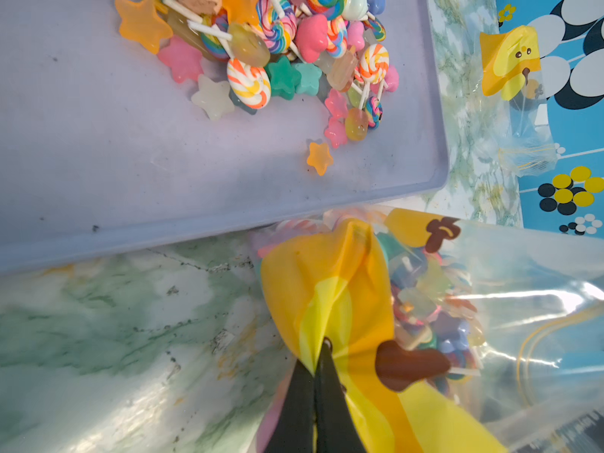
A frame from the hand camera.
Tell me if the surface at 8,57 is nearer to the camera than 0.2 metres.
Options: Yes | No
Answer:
Yes
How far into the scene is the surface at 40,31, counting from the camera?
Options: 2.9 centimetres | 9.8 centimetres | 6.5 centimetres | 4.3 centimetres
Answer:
9.8 centimetres
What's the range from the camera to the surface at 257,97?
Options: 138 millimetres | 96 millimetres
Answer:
138 millimetres
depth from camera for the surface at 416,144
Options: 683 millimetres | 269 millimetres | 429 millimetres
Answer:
269 millimetres
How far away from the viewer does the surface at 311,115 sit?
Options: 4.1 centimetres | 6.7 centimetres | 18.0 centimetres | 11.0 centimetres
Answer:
18.0 centimetres
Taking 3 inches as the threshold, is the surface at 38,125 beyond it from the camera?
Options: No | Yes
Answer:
Yes
